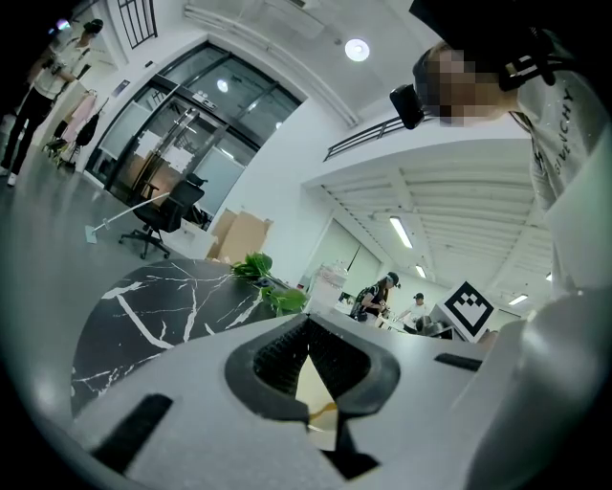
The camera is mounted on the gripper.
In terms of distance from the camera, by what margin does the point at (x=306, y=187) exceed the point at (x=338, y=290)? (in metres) 2.87
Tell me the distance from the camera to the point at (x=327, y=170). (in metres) 2.44
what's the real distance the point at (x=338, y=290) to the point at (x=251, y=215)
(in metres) 2.75
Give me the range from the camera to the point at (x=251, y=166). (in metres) 2.61
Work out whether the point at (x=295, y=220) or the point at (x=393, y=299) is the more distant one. point at (x=393, y=299)
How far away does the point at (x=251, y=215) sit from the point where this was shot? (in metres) 2.77
